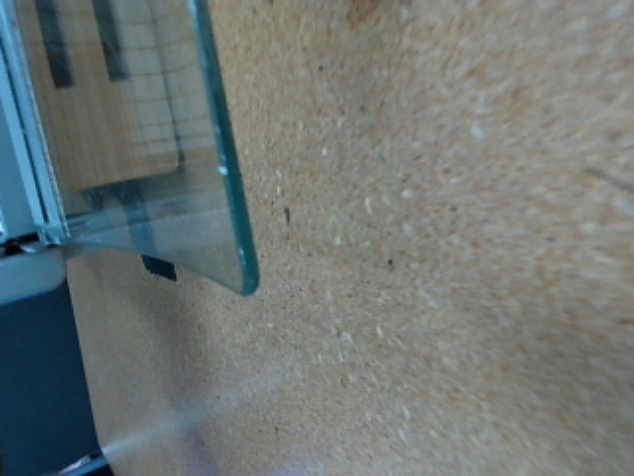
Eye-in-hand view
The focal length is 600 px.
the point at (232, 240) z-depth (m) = 0.123
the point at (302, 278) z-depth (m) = 0.231
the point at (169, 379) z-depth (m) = 0.432
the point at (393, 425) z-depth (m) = 0.204
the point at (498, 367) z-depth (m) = 0.156
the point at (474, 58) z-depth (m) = 0.138
